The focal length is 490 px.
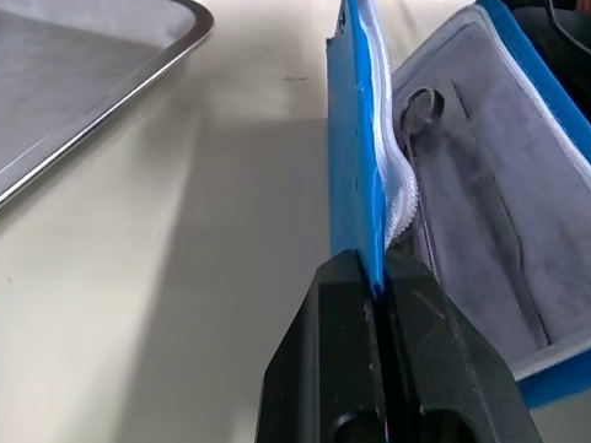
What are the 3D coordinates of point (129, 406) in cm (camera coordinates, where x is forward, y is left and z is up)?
(13.5, 4.6, -5.1)

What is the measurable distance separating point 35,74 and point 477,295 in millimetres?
258

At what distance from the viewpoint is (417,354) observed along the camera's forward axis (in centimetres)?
6.3

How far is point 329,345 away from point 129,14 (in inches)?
11.81

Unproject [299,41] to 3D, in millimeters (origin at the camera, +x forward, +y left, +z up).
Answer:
(301, -3, 114)

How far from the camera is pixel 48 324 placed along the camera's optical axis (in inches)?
6.00

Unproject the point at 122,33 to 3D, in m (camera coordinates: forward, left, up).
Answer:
(0.303, 0.108, 0.118)

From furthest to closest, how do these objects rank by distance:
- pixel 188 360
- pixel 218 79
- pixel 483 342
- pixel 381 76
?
pixel 218 79, pixel 188 360, pixel 381 76, pixel 483 342

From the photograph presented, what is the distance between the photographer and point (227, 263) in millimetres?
170

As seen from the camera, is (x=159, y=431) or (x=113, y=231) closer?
(x=159, y=431)

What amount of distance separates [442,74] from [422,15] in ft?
0.631

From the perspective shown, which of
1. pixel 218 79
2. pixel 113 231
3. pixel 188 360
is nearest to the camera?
pixel 188 360

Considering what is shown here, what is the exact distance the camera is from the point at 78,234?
179 millimetres

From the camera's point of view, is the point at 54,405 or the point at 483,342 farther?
the point at 54,405

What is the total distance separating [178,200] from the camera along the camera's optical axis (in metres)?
0.193

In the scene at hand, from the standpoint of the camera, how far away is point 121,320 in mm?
153

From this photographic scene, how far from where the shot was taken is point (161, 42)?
293mm

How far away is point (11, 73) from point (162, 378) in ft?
0.708

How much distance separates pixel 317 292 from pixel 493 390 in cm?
2.8

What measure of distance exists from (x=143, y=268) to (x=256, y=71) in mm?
148

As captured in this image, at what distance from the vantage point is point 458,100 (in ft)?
0.547

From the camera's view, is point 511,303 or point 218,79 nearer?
point 511,303

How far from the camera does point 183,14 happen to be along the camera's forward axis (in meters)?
0.288
